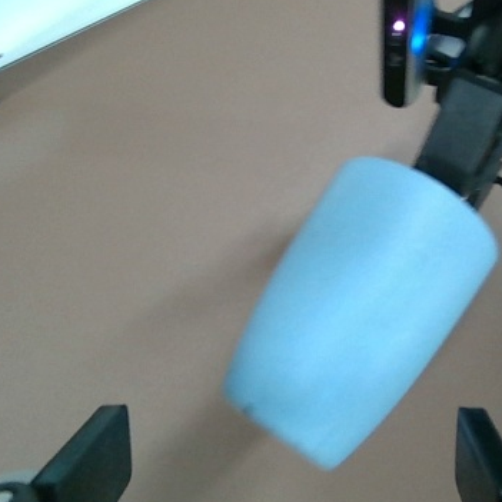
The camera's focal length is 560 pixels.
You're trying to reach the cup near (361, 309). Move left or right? Right.
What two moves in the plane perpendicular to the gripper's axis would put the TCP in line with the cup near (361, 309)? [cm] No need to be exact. Right by 2 cm; up by 3 cm.
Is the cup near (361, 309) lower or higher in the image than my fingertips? Higher.
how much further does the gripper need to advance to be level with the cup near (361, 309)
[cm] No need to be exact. 4 cm.
